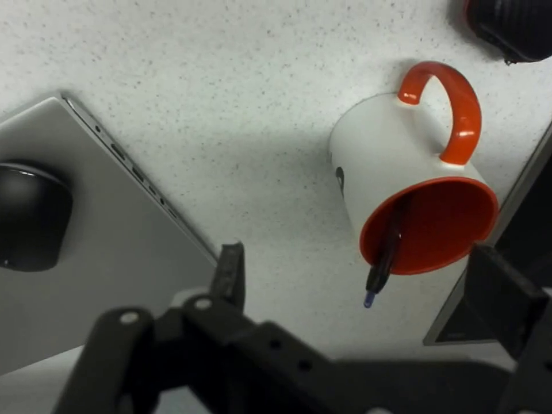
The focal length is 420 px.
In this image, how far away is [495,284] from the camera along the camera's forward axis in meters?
0.140

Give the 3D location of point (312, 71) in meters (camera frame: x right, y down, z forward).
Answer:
(0.024, -0.091, 0.284)

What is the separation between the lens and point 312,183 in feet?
1.147

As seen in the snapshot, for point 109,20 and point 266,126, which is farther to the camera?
point 266,126

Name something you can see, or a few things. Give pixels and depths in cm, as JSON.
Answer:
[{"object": "pen", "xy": [382, 268], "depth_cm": 26.8}, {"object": "mug", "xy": [378, 144], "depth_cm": 26.3}, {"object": "countertop", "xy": [259, 85], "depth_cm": 28.6}]

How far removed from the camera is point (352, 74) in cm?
28.8

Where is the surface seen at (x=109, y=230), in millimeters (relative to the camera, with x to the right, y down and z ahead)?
(-132, 19, 334)

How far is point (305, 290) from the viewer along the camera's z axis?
452 millimetres

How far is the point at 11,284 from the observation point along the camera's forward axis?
36.5cm

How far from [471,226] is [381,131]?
8.4 centimetres

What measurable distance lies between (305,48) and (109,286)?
10.47 inches

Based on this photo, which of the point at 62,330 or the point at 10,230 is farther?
the point at 62,330

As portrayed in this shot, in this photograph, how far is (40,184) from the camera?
0.274 meters

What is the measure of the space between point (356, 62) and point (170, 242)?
0.202 metres

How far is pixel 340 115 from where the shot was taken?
0.309 m

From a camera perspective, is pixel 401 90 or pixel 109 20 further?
pixel 401 90

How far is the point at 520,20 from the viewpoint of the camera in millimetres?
247

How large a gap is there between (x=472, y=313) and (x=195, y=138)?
0.395m
